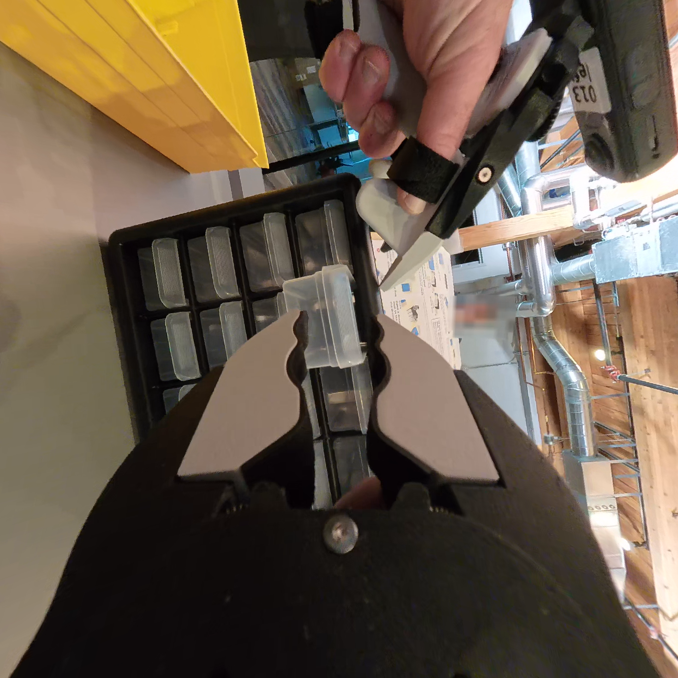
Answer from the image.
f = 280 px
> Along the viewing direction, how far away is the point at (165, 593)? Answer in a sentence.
I'd estimate 42 millimeters.
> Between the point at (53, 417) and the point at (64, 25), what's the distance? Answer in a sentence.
That's roughly 244 millimeters.
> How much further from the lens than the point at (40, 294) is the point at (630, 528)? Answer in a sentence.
It's 3209 millimeters farther away.
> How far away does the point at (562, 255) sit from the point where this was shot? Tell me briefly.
3169 millimeters.
